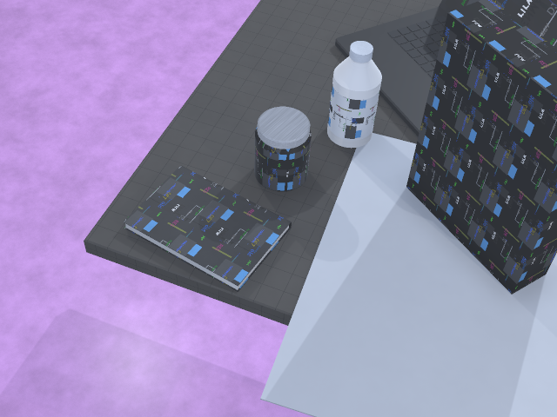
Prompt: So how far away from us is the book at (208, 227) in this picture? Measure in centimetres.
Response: 99.0 centimetres

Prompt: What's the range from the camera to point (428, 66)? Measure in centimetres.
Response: 121.4 centimetres

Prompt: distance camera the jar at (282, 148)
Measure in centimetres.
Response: 98.7 centimetres

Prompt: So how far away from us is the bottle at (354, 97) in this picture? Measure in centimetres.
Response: 103.7 centimetres

